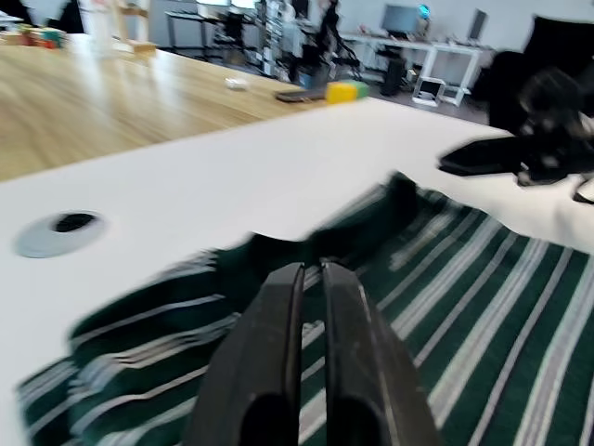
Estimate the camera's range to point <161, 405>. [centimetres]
13.6 centimetres

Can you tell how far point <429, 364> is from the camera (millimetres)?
171 millimetres

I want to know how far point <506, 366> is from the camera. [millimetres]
174 millimetres

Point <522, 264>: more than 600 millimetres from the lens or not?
No

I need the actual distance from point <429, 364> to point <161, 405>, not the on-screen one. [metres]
0.149 metres

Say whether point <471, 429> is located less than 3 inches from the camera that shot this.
No

